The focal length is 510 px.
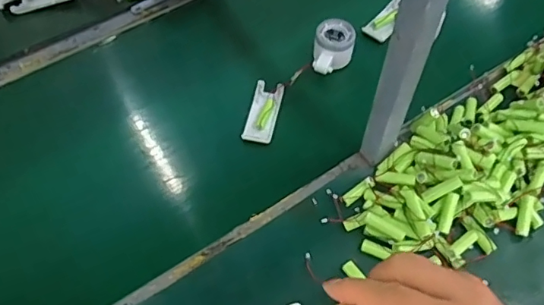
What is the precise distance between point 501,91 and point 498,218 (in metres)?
0.230

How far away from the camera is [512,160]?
0.624m

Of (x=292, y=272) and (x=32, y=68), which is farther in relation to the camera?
(x=32, y=68)

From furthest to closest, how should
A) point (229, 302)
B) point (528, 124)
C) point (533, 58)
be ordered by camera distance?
point (533, 58)
point (528, 124)
point (229, 302)

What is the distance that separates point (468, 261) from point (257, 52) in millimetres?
462

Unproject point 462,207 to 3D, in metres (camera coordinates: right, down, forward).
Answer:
(0.223, 0.065, 0.595)

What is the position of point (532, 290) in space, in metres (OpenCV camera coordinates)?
(0.296, 0.156, 0.575)

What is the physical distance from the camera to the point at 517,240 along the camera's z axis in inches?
23.72

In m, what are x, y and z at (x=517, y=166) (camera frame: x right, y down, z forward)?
(0.301, 0.017, 0.621)

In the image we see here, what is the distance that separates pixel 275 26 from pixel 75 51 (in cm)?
33.2

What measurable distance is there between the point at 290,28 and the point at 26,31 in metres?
0.429

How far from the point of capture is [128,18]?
2.757ft

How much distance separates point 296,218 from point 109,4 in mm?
492

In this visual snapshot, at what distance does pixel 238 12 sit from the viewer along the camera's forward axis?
886mm

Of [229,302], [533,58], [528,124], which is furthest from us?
[533,58]

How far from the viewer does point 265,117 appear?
0.724 metres

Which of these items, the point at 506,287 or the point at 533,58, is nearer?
the point at 506,287

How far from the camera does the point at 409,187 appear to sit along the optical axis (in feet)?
2.052

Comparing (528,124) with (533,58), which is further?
(533,58)

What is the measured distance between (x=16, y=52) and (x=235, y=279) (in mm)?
508

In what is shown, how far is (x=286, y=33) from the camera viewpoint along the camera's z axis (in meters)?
0.873

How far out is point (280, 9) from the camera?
0.899 m

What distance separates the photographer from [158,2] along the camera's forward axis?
0.855 m
